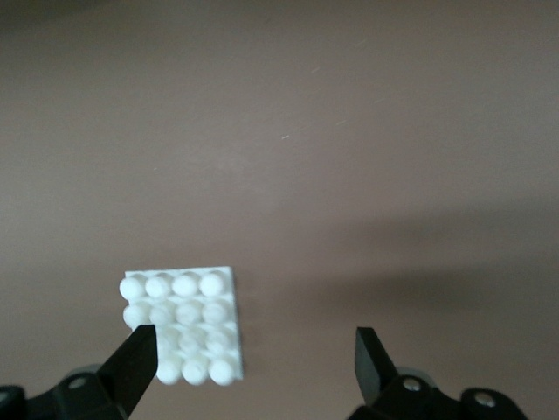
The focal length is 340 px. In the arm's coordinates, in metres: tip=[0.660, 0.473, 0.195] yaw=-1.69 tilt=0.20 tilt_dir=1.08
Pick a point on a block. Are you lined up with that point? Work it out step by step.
Block: at (189, 304)
Going straight down, the gripper lands at: (304, 260)
Error right in the picture: about -0.123 m
Error up in the picture: about -0.048 m
Picture right, in the arm's axes = (cos(yaw), sin(yaw)) = (cos(-1.69), sin(-1.69)) = (-0.119, -0.993)
Picture up, in the arm's axes = (-sin(yaw), cos(yaw)) = (0.993, -0.119)
Move = error right * picture right + error up * picture up = -0.123 * (-0.119, -0.993) + (-0.048) * (0.993, -0.119) = (-0.033, 0.128) m
Goal = tip + move = (0.660, 0.473) + (-0.033, 0.128) = (0.627, 0.601) m
Distance to move = sqrt((-0.033)^2 + 0.128^2) = 0.132 m
Lined up (within 0.02 m)? 0.132 >= 0.02, so no
